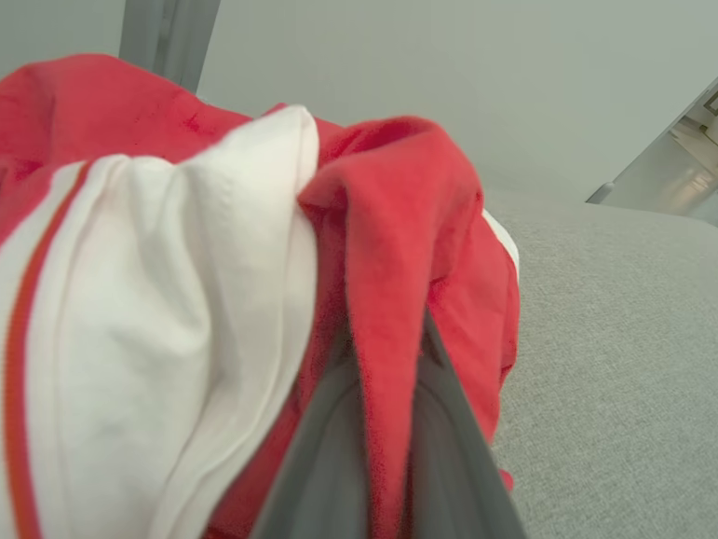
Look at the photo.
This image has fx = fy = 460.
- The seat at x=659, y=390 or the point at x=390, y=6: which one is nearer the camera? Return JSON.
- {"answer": "seat at x=659, y=390"}
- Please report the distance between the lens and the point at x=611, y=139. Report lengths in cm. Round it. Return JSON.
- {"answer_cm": 90}
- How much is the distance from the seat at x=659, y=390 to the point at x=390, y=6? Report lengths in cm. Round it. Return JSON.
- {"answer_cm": 46}
